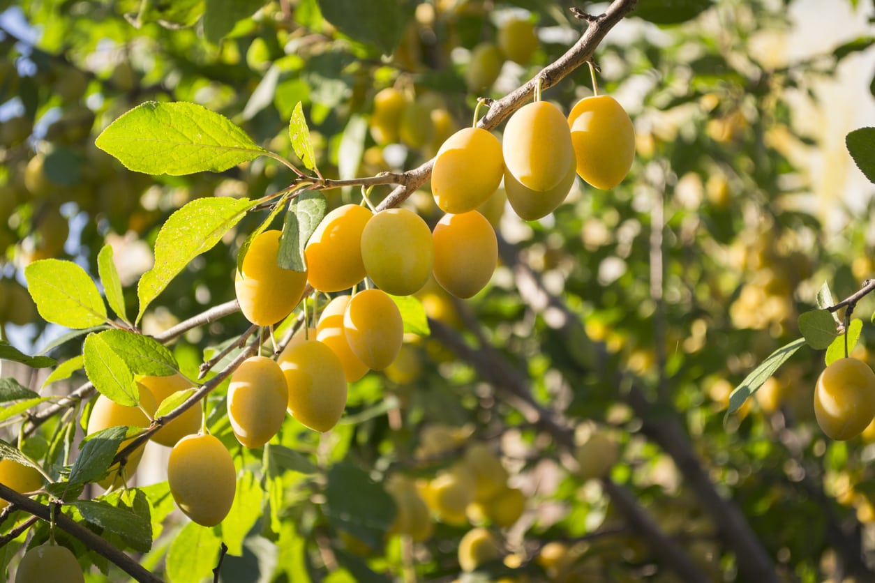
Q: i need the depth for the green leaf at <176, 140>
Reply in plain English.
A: Close to 42.3 cm.
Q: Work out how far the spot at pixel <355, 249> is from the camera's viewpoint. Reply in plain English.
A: 41.5 cm, roughly.
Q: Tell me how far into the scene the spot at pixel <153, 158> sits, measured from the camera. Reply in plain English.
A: The camera is 42.2 cm from the spot at pixel <153, 158>.
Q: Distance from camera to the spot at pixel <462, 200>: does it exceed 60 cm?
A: no
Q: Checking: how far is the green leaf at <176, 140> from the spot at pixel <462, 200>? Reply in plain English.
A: Estimated: 10.4 cm.
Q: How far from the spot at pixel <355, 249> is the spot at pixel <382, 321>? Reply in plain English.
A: Best guess: 3.0 cm.
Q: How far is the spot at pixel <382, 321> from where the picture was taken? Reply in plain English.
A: Its depth is about 42.8 cm.
